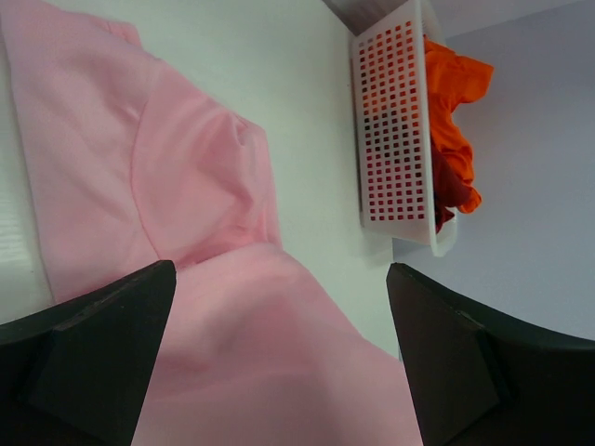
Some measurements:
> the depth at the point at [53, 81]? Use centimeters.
approx. 17.4 cm
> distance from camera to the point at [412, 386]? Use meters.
approx. 0.117 m
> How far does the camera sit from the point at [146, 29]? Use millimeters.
approx. 221 mm
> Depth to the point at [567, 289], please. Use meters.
approx. 0.572 m
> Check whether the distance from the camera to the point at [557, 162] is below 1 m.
yes
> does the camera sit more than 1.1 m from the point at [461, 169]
no
